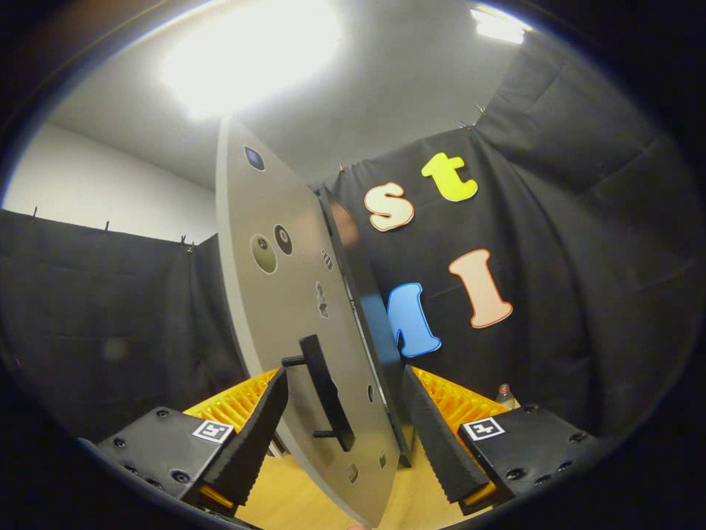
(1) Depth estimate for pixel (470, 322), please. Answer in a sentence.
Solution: The z-distance from the camera to pixel (470, 322) is 25.3 inches.
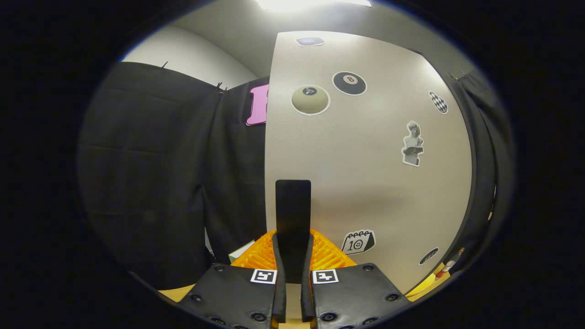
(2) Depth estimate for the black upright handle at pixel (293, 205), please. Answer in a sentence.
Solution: The z-distance from the camera to the black upright handle at pixel (293, 205) is 5.2 inches.
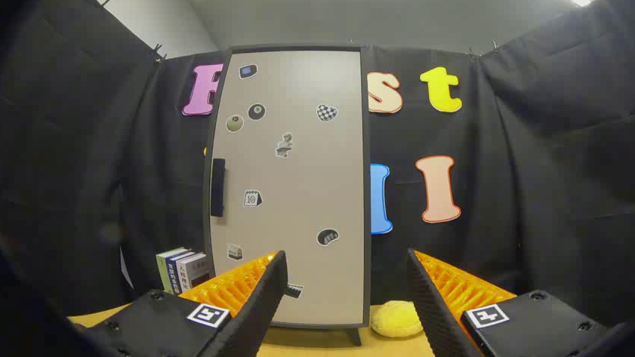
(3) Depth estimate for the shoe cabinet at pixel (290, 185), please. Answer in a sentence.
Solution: The z-distance from the camera to the shoe cabinet at pixel (290, 185) is 21.4 inches.
